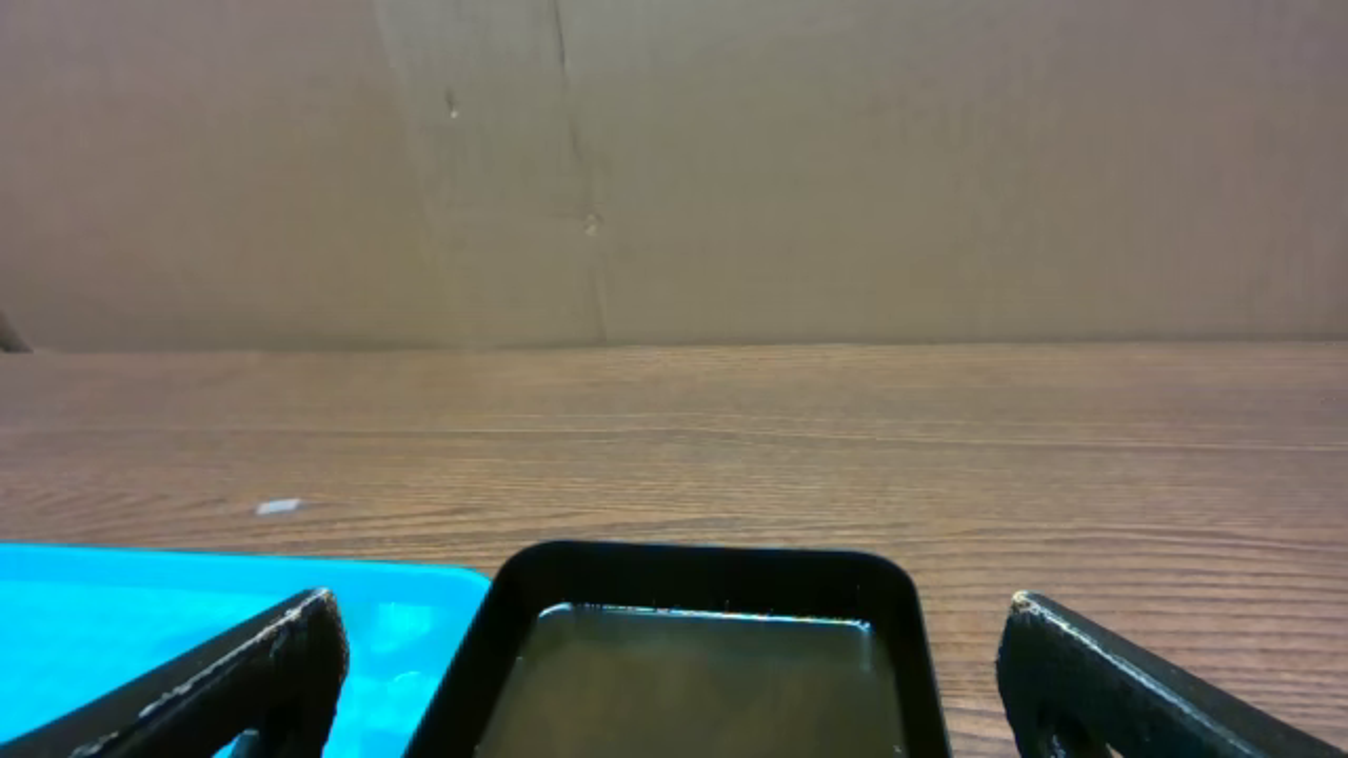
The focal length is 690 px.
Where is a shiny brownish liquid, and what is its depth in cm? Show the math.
Position in the image: (681, 685)
Edges: (508, 682), (894, 682)
Size in the image = 894 − 508 = 386 px
Real size ≈ 17.1 cm
Distance from the camera = focal length × real size / size in the image = 690 × 17.1 / 386 = 30.6 cm
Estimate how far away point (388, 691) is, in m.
0.311
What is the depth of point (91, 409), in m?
0.638
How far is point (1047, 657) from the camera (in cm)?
8.3
